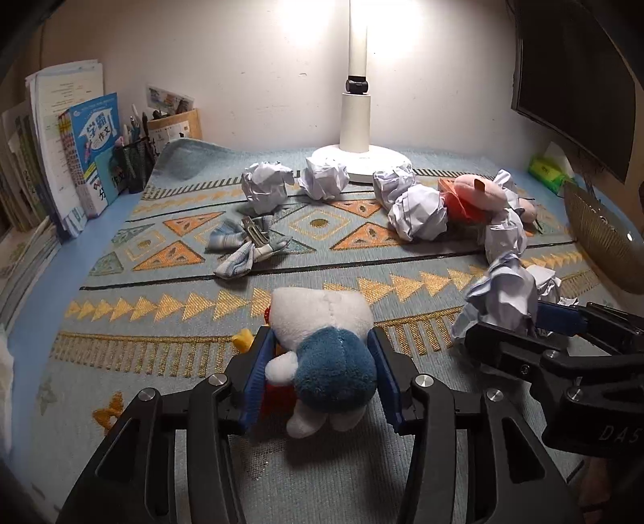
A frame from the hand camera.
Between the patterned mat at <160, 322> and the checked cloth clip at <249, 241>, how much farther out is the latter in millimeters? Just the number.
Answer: 48
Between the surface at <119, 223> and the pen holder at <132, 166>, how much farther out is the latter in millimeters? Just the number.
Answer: 53
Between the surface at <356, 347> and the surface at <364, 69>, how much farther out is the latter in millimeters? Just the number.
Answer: 181
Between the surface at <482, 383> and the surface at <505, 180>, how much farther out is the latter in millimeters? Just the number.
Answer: 97
